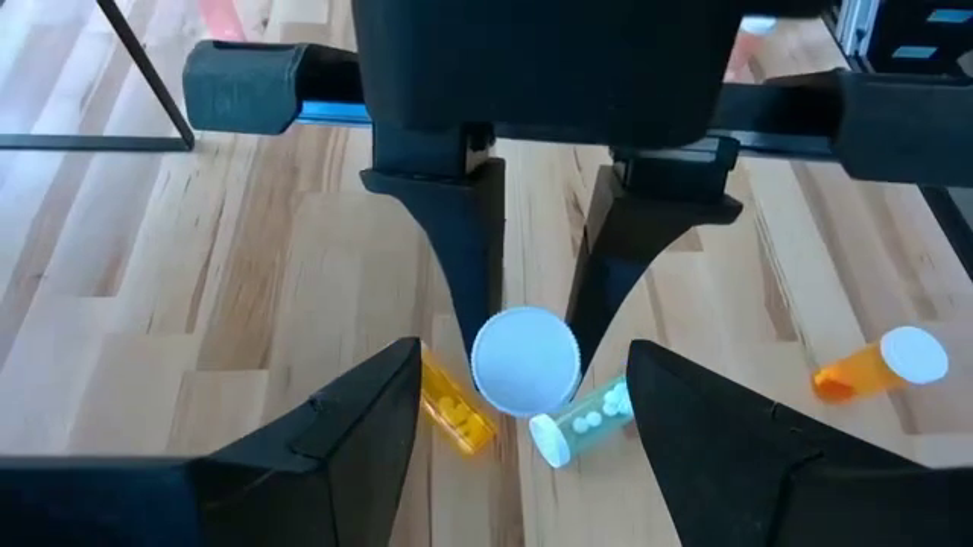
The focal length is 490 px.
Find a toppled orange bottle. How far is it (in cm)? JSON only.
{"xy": [464, 423], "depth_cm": 24.7}
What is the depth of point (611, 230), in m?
0.13
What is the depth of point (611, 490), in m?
0.25
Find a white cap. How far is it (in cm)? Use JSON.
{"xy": [914, 351], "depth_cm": 23.3}
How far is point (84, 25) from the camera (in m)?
0.38
